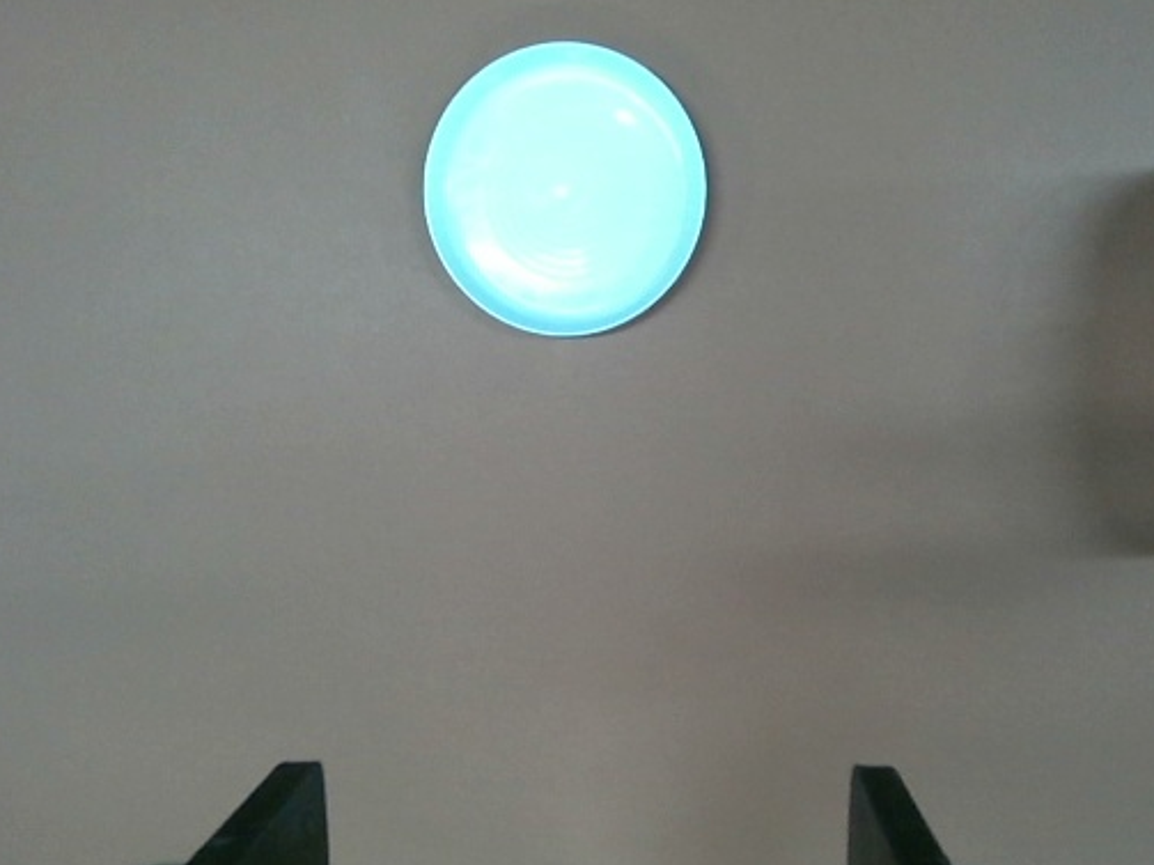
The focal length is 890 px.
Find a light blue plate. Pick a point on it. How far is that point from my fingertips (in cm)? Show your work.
Where the fingertips would meet: at (587, 816), depth ≈ 16.4 cm
Light blue plate: at (567, 173), depth ≈ 58.5 cm
Forward = object depth − fingertip depth = 58.5 − 16.4 = 42.1 cm
Right of the fingertips ≈ -3.9 cm
Down from the fingertips ≈ -26.5 cm
Total distance = √(forward² + right² + down²) = √(42.1² + (-3.9)² + (-26.5)²) = 49.9 cm
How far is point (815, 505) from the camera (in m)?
0.619
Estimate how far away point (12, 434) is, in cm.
64.0
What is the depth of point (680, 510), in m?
0.624
